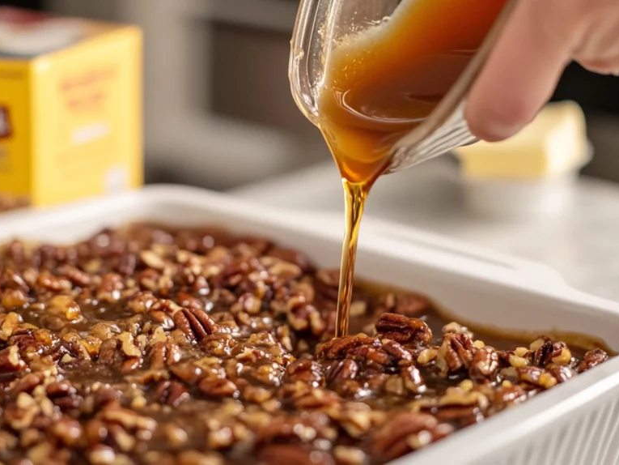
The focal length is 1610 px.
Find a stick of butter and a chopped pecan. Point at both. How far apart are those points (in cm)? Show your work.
Stick of butter: pixel (532, 147), depth ≈ 89.1 cm
Chopped pecan: pixel (345, 347), depth ≈ 64.1 cm
Gap in the image plane ≈ 15.1 cm
Depth gap = 89.1 − 64.1 = 25.0 cm
Straight-line distance = √(gap in the image plane² + depth gap²) = √(15.1² + 25.0²) = 29.2 cm
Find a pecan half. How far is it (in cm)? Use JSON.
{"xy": [407, 434], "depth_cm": 57.5}
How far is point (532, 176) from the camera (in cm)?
89.9
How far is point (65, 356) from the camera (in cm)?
64.0
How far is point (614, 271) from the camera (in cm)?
85.2
